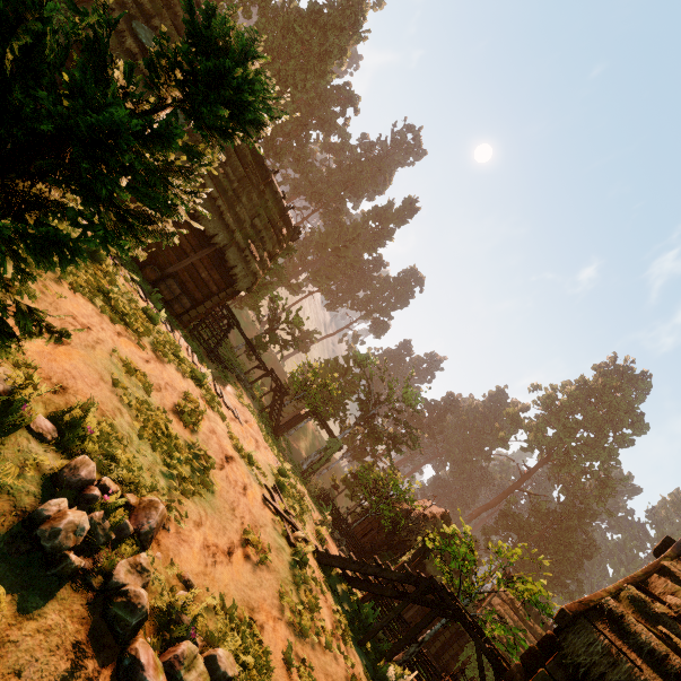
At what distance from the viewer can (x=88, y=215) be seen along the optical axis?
2.04 meters

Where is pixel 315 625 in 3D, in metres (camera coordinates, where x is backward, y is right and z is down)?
(-6.46, -0.45, 5.18)

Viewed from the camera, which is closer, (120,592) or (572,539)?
(120,592)

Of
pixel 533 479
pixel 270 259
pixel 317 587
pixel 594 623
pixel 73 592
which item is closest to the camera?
pixel 73 592

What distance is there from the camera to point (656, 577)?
7.37 m

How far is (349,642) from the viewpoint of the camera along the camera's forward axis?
23.8 ft

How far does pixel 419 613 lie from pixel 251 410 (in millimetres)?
15097

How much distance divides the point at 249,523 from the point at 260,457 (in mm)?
5443

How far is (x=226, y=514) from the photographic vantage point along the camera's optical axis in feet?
21.9

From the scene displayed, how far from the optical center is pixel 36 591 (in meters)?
2.99

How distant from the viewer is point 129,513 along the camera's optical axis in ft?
13.8

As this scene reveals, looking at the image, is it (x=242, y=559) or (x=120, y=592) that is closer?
(x=120, y=592)

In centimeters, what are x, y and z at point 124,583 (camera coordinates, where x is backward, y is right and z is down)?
(-350, -210, 237)

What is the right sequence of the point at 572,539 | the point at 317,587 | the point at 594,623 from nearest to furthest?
the point at 594,623, the point at 317,587, the point at 572,539

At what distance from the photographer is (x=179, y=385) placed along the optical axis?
8.61 meters

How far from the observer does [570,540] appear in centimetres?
4790

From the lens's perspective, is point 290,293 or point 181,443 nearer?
point 181,443

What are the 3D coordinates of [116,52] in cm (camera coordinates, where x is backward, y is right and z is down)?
(-1176, -706, -909)

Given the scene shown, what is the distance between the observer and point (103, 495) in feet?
13.3

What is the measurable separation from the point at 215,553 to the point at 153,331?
227 inches

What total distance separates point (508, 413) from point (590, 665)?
6072 centimetres

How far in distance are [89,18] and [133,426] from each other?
5210 millimetres

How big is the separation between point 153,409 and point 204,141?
5.44 m
